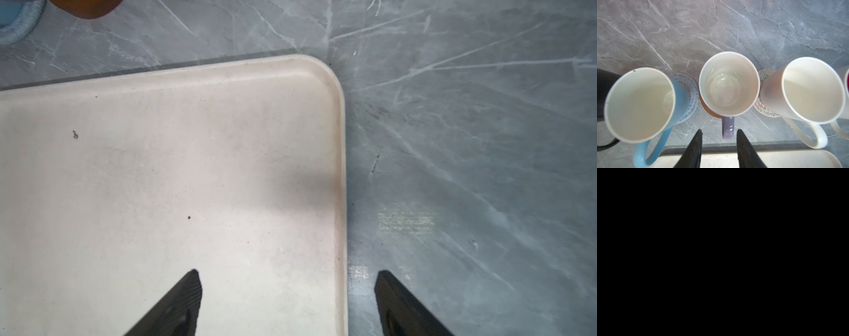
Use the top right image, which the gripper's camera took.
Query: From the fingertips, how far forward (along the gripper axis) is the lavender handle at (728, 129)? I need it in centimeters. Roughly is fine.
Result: About 3 cm along the axis.
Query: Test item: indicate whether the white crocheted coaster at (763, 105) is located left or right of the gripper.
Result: From what I can see, right.
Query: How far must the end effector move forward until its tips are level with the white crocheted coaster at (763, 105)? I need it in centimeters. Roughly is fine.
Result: Around 11 cm to go.
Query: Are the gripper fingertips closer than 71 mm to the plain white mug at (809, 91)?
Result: No.
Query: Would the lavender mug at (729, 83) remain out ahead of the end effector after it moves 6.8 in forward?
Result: No.
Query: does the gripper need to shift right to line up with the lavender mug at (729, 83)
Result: Yes.
